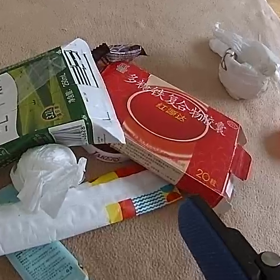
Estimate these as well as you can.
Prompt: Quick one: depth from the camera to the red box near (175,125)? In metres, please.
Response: 0.236 m

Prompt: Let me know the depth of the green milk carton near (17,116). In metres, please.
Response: 0.180 m

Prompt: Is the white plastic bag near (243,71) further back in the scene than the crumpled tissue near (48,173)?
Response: Yes

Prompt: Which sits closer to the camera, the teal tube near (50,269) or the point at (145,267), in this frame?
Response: The teal tube near (50,269)

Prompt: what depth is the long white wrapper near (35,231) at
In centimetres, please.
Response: 17.1 cm

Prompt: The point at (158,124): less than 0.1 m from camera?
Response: No

